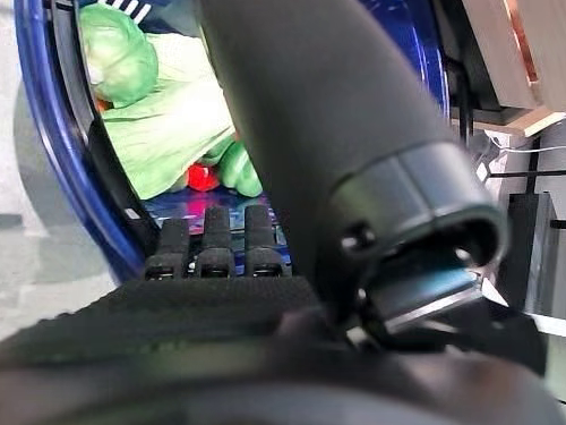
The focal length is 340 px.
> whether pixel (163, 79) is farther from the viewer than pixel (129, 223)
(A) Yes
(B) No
A
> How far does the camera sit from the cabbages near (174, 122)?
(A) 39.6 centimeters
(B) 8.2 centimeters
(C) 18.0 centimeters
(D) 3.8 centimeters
A
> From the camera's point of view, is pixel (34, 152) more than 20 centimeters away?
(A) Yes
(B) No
A
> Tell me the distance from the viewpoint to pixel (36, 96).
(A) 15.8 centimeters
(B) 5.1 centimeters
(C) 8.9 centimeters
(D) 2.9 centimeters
A
